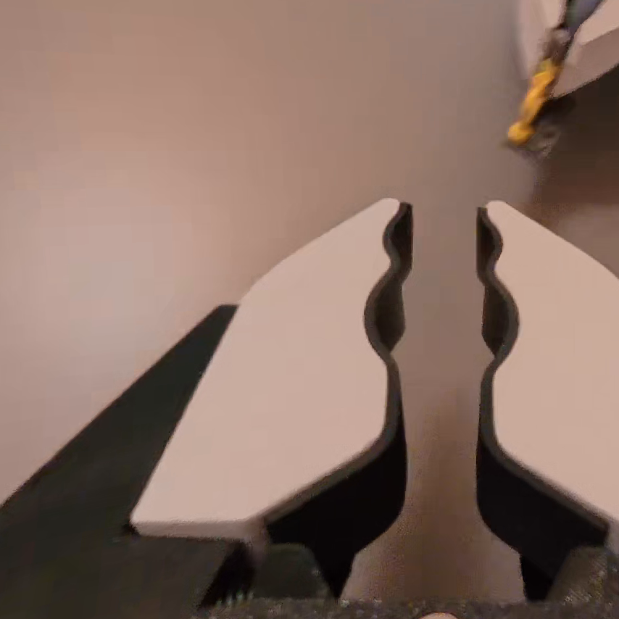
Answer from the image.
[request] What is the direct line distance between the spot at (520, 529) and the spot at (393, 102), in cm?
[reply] About 20.3 cm apart.
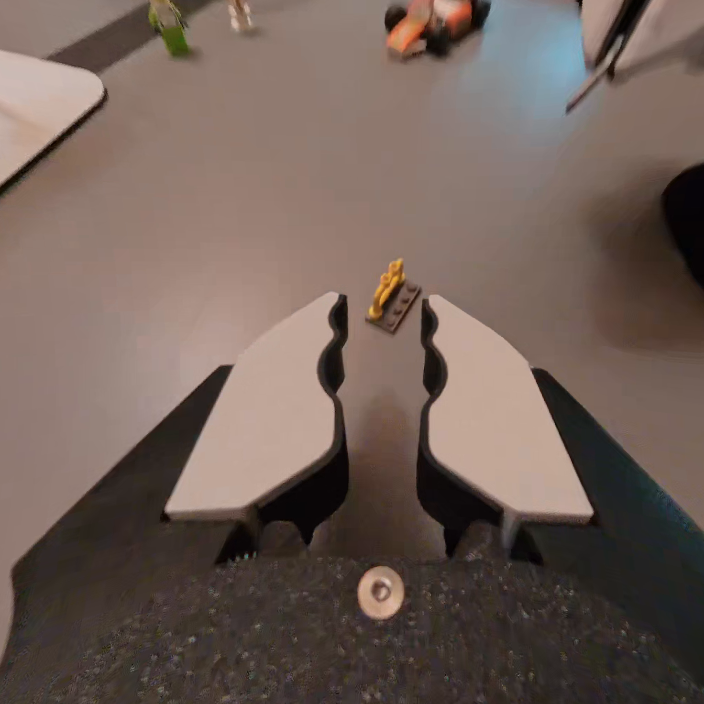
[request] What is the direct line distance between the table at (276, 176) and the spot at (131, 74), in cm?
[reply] About 15.4 cm apart.
